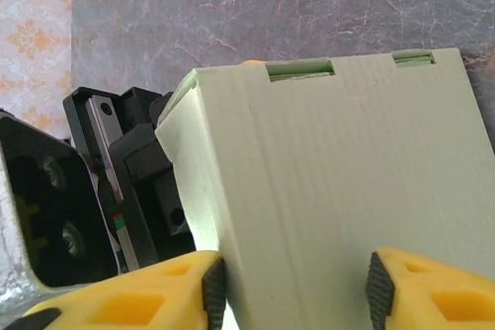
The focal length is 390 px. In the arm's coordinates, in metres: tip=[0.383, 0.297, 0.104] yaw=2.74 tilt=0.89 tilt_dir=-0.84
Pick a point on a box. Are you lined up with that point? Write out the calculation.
Box: at (313, 163)
Spot straight below the gripper: (460, 193)
Error right in the picture ≈ 0.001 m
Error up in the picture ≈ 0.025 m
Picture right, in the arm's axes = (cos(yaw), sin(yaw)) = (cos(2.74), sin(2.74)) = (-0.920, 0.391)
Picture up, in the arm's axes = (-sin(yaw), cos(yaw)) = (-0.391, -0.920)
Move = error right · picture right + error up · picture up = 0.001 · (-0.920, 0.391) + 0.025 · (-0.391, -0.920) = (-0.011, -0.023) m
Goal = tip + move = (0.383, 0.297) + (-0.011, -0.023) = (0.372, 0.274) m
Distance to move = √((-0.011)² + (-0.023)²) = 0.025 m
Lined up (within 0.02 m)? 0.025 ≥ 0.02, so no
